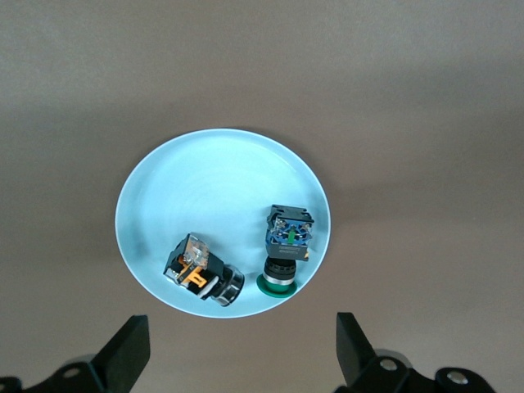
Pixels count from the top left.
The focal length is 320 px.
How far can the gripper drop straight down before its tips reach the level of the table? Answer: The fingertips are 13.7 cm off the table.
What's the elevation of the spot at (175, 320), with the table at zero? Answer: Relative to the table, the height of the spot at (175, 320) is 0.0 cm.
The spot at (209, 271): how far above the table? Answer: The spot at (209, 271) is 3.6 cm above the table.
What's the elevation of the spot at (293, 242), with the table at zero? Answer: The spot at (293, 242) is 3.0 cm above the table.
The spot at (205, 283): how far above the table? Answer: The spot at (205, 283) is 3.8 cm above the table.
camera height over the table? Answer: The camera is 26.5 cm above the table.
